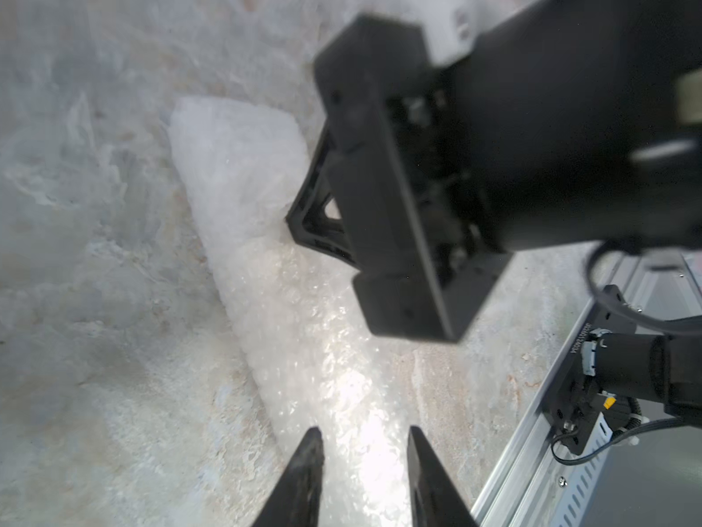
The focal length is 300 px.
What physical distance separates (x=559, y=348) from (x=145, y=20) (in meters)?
0.45

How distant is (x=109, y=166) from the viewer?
0.598 feet

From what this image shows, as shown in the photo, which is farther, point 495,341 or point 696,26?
point 495,341

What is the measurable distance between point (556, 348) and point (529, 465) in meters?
0.12

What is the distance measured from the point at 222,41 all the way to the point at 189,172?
102mm

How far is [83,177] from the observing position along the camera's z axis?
17.7cm

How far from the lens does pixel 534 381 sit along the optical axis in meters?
0.30

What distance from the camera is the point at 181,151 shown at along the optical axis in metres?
0.18

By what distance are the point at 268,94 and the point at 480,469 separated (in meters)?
0.34

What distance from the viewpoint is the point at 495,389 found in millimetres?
276

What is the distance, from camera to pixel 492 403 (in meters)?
0.27

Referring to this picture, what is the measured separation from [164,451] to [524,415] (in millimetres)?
303

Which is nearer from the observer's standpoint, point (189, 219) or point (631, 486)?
point (189, 219)

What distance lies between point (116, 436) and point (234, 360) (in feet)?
0.22

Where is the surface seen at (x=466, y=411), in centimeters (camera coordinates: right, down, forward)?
(10.4, 12.4, 25.9)

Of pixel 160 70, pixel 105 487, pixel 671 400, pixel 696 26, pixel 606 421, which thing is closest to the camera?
pixel 696 26

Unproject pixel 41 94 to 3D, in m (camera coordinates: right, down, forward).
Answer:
(-0.171, -0.088, 0.176)

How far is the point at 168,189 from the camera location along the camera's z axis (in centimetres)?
19.2

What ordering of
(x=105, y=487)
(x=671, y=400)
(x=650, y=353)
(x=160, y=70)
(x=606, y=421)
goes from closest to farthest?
(x=105, y=487) < (x=160, y=70) < (x=671, y=400) < (x=650, y=353) < (x=606, y=421)

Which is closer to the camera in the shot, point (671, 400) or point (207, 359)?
point (207, 359)

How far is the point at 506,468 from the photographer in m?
0.27

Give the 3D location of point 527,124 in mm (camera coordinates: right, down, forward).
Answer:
(37, -27, 61)

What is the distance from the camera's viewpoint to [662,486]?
0.35 m
